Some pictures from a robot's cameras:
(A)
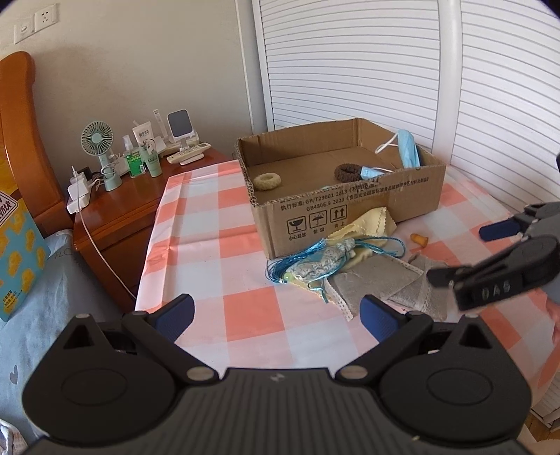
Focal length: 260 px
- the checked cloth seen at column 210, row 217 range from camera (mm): 377
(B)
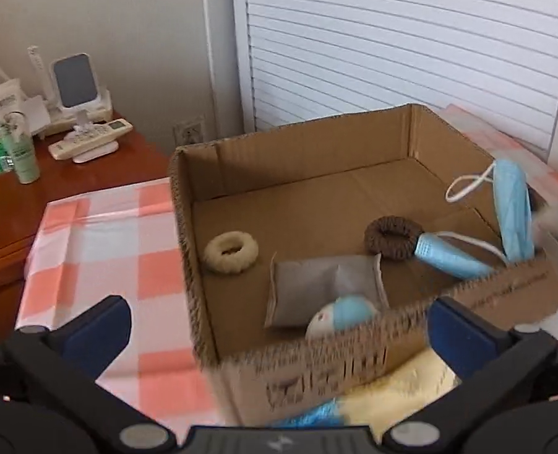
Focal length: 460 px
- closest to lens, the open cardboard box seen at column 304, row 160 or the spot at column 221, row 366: spot at column 221, row 366
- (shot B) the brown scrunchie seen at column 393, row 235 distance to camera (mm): 361
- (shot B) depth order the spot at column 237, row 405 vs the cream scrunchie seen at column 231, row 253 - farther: cream scrunchie seen at column 231, row 253
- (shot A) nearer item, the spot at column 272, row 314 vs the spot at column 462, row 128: spot at column 272, row 314
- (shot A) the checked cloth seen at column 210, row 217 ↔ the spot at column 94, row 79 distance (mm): 751
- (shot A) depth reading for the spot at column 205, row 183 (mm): 468
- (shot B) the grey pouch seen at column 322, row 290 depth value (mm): 306
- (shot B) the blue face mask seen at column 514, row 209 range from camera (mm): 284
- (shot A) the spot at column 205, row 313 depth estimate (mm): 251
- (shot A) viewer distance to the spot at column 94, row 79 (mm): 598
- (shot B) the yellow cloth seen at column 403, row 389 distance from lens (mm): 243
